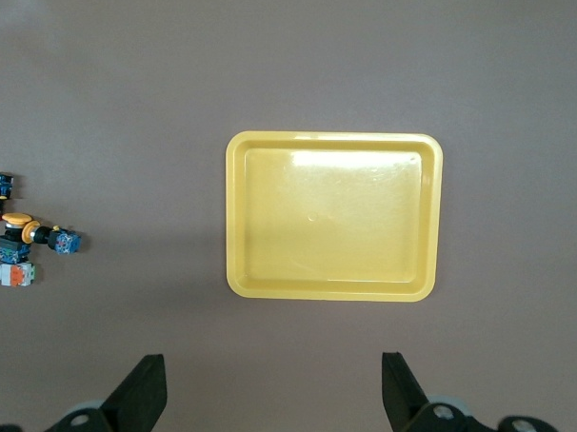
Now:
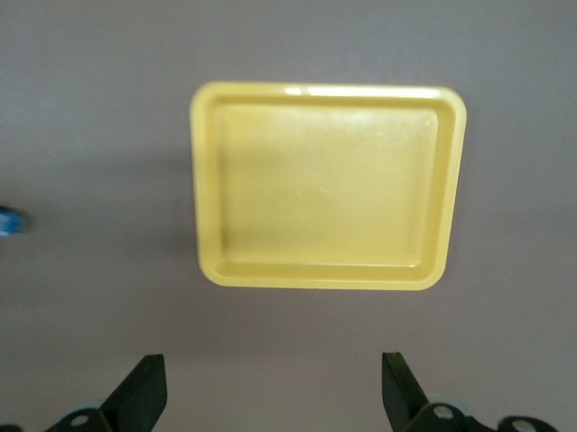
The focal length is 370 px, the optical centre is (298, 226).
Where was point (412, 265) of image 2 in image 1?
[407, 281]
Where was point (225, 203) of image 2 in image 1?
[248, 227]
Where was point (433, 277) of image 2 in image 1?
[425, 290]
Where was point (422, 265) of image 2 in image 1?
[415, 281]
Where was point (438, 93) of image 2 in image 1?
[419, 138]
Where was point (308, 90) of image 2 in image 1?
[318, 136]
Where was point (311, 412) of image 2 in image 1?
[321, 422]
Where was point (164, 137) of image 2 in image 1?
[202, 173]
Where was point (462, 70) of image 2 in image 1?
[438, 121]
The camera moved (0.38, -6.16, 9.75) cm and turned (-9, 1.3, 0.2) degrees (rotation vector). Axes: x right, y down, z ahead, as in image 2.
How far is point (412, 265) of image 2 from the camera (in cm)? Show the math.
Same point in image 1: (407, 281)
Lens distortion: small
Without the rotation = (407, 281) rotated by (9, -1.3, -0.2) degrees = (397, 222)
Disparity in y = 222 - 265 = -43 px
Pixels from centre = 222 - 226 = -4 px
Depth = (focal length * move down - pixels from centre * move ahead) / disparity = (370 * (-6.16) - (-4) * 9.75) / (-43) = (-2279.2 - (-39)) / (-43) = -2240.2 / (-43) = 52.1 cm
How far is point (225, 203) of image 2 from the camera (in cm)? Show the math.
Same point in image 1: (248, 227)
Lens distortion: small
Without the rotation = (248, 227) rotated by (9, -1.3, -0.2) degrees = (239, 169)
Disparity in y = 169 - 203 = -34 px
Pixels from centre = 169 - 226 = -57 px
Depth = (focal length * move down - pixels from centre * move ahead) / disparity = (370 * (-6.16) - (-57) * 9.75) / (-34) = (-2279.2 - (-555.75)) / (-34) = -1723.45 / (-34) = 50.7 cm
